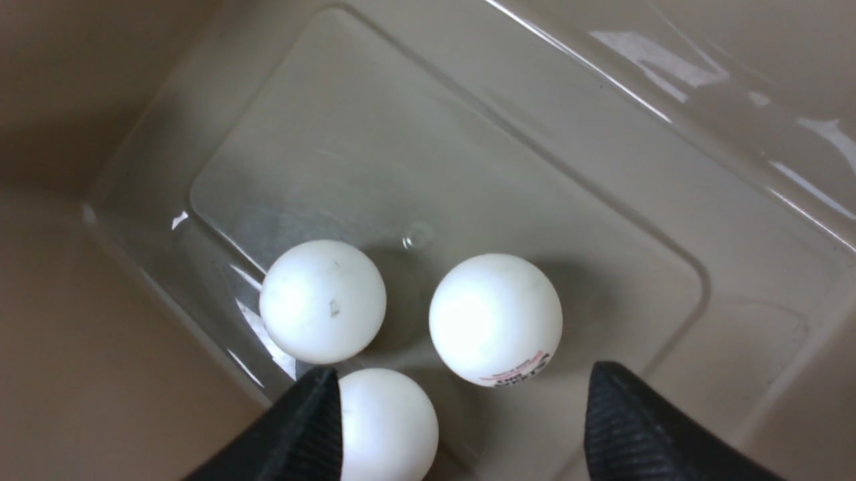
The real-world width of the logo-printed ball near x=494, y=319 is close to 3.8 cm.
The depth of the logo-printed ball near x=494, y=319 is 16.9 cm.
